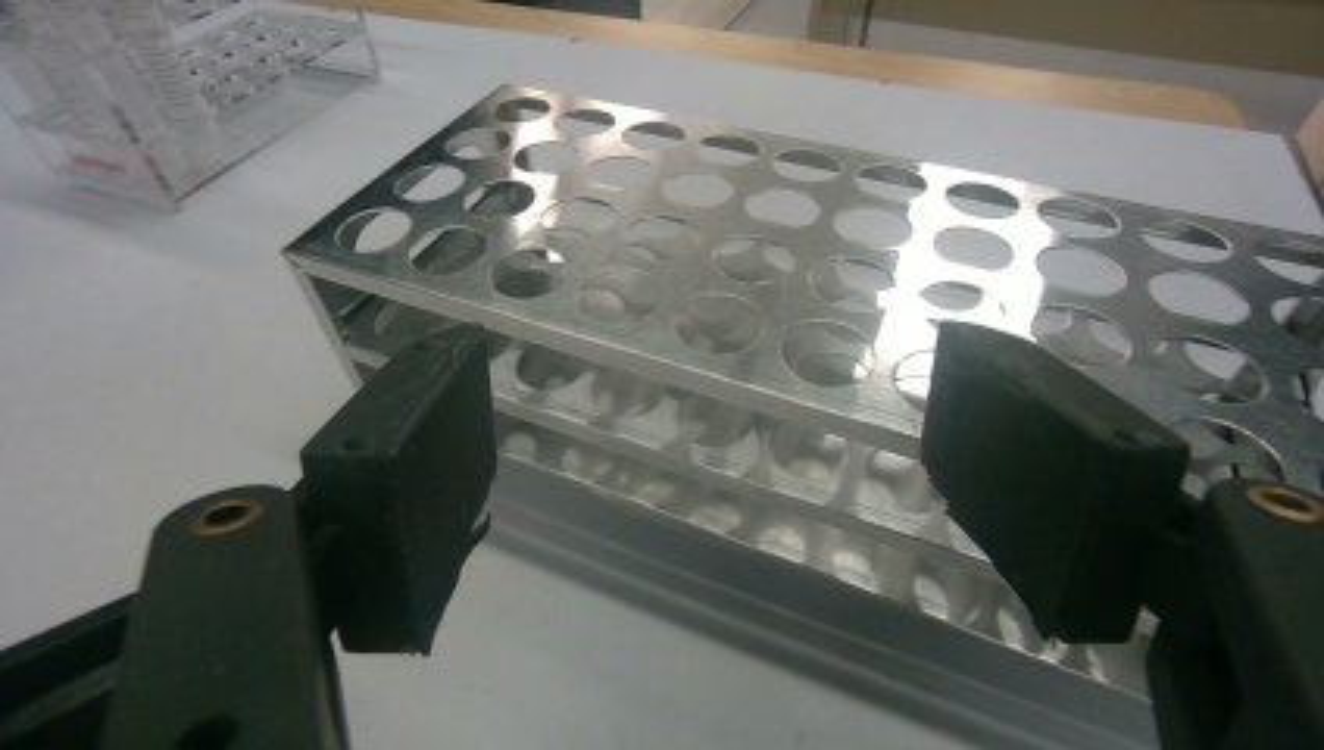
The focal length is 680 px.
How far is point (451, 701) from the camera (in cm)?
16.3
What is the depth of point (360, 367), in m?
0.19
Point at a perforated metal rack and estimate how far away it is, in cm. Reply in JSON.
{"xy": [713, 273], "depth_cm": 15.5}
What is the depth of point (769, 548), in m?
0.17
